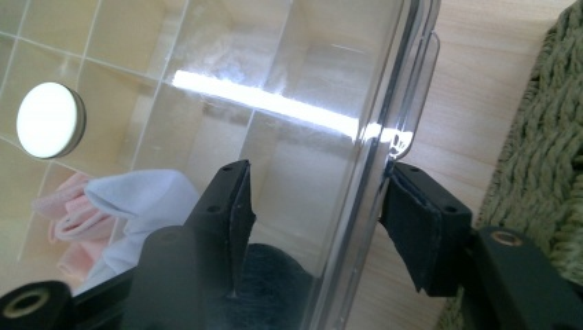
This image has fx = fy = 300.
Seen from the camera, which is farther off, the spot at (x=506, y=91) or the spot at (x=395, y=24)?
The spot at (x=506, y=91).

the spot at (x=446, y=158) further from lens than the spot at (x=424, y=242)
Yes.

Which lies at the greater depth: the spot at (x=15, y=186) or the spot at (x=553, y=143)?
The spot at (x=15, y=186).

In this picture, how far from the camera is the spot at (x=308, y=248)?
18.3 cm.

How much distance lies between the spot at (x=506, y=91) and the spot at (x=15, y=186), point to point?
31.1 cm.

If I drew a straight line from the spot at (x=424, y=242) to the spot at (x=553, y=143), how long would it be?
8.8 cm.

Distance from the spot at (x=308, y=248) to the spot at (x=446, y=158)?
9.5 cm.

